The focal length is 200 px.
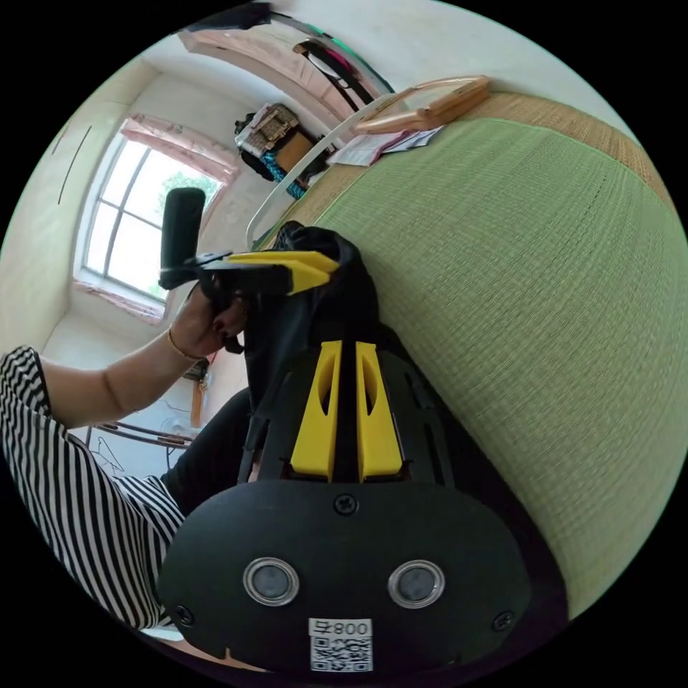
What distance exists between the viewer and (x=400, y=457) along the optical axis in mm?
63

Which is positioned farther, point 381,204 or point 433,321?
point 381,204

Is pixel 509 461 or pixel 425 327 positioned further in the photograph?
pixel 425 327

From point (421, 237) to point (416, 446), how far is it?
0.876ft

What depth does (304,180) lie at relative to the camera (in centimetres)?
171.3

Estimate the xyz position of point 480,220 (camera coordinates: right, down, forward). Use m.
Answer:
(0.162, -0.160, 0.187)

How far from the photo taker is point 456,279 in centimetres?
19.4

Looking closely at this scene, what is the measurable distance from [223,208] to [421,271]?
10.771 feet

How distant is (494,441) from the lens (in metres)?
0.134

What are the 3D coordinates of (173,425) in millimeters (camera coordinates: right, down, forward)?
(-3067, 1294, 2614)

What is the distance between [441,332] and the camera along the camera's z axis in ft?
0.633

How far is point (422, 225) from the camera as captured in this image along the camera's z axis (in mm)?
245

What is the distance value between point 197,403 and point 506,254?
4.386 metres

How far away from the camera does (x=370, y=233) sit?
313mm

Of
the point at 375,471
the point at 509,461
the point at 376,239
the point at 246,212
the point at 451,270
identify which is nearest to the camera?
the point at 375,471

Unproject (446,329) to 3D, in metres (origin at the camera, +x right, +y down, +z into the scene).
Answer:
(0.099, -0.022, 0.190)

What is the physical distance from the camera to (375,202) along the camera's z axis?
0.334 metres

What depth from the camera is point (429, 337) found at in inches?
7.88

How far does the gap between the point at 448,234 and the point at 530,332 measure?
156 millimetres

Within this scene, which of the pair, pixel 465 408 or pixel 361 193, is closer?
pixel 465 408

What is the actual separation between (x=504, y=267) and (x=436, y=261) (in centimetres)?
8.1

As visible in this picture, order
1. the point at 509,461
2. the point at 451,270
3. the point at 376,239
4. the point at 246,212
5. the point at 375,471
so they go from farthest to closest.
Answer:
the point at 246,212, the point at 376,239, the point at 451,270, the point at 509,461, the point at 375,471
